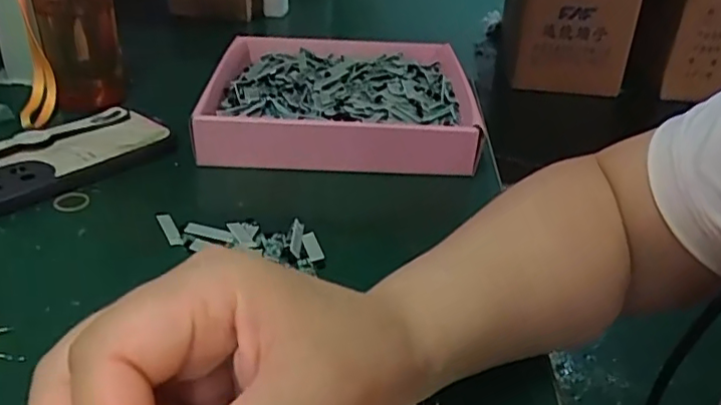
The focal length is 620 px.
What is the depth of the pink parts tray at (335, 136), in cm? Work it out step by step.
Opposite edges: (193, 109), (483, 120)
Physical size: about 25.9 cm
Apparent size = sqrt((483 - 193)^2 + (120 - 109)^2) = 290 px
Depth = focal length * physical size / apparent size = 620 * 25.9 / 290 = 55.4 cm
